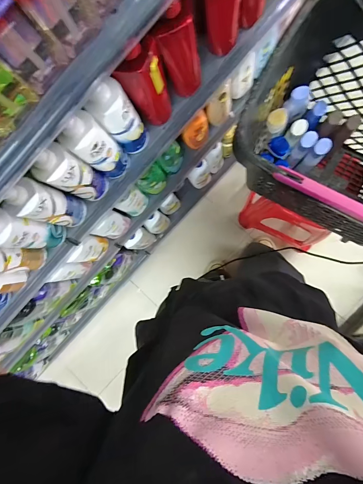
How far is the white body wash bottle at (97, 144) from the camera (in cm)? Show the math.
Opposite edges: (66, 123), (126, 169)
Actual span ≈ 16.1 cm
Span in pixels = √((126 − 66)² + (169 − 123)²) = 76 px
Focal length ≈ 280 px
Depth = focal length × actual span ÷ span in pixels = 280 × 16.1 ÷ 76 = 59.3 cm
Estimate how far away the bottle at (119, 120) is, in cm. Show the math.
Opposite edges: (94, 88), (146, 144)
Actual span ≈ 16.1 cm
Span in pixels = √((146 − 94)² + (144 − 88)²) = 76 px
Depth = focal length × actual span ÷ span in pixels = 280 × 16.1 ÷ 76 = 59.3 cm
